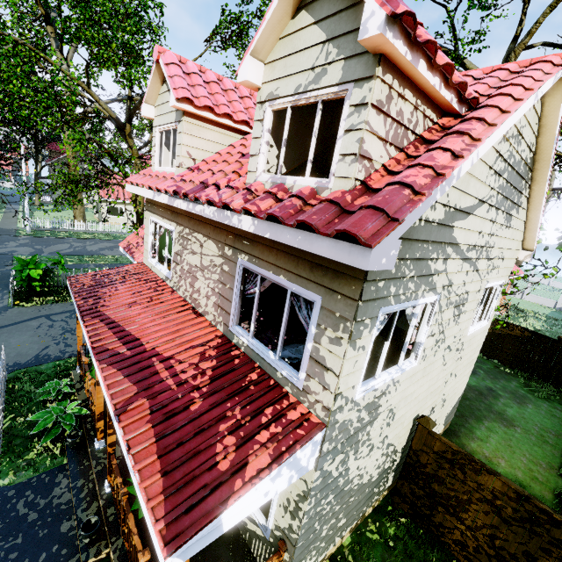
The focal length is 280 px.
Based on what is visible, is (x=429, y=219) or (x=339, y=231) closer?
(x=339, y=231)

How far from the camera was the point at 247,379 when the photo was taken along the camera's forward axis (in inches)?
172

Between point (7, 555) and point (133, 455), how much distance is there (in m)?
4.41

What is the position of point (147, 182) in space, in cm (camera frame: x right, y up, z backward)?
(-337, 248, -706)

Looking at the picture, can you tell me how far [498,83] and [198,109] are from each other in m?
5.71

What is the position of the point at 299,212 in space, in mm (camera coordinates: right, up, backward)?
(214, 810, -3346)

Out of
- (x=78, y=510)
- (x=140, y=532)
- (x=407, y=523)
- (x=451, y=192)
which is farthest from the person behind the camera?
(x=407, y=523)

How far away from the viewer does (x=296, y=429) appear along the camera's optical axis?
3.57 metres

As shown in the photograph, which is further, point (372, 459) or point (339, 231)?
point (372, 459)

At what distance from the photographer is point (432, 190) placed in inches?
112

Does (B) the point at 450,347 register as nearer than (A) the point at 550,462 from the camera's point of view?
Yes

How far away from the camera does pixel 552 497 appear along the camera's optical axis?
782 centimetres

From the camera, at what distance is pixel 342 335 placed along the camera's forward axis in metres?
3.36

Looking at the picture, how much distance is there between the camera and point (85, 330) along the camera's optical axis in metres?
5.55

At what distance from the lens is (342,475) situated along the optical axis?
4547 millimetres

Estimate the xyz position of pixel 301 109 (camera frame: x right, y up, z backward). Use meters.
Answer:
(0.35, 2.93, -4.80)

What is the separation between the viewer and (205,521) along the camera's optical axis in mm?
2650

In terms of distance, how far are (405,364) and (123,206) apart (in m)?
40.7

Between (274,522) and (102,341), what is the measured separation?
435cm

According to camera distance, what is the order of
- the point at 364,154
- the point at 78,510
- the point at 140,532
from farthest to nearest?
the point at 78,510 → the point at 140,532 → the point at 364,154

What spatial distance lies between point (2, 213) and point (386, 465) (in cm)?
4473

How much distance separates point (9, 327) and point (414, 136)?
604 inches

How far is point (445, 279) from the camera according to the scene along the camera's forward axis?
481cm
